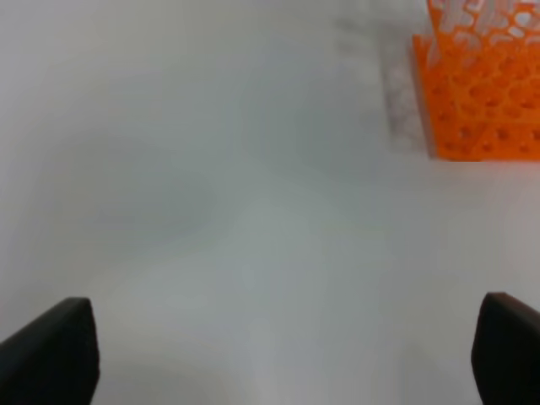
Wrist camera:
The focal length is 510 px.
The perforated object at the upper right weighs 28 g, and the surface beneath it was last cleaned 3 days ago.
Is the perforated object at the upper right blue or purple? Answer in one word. Orange
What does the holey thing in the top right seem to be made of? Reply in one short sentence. It seems to be made of plastic.
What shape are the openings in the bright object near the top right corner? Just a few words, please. Rounded, roughly circular holes
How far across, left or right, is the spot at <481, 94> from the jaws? Right 18 cm
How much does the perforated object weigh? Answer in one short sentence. It weighs 28 g.
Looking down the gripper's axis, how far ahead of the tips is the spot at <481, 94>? Roughly 36 cm
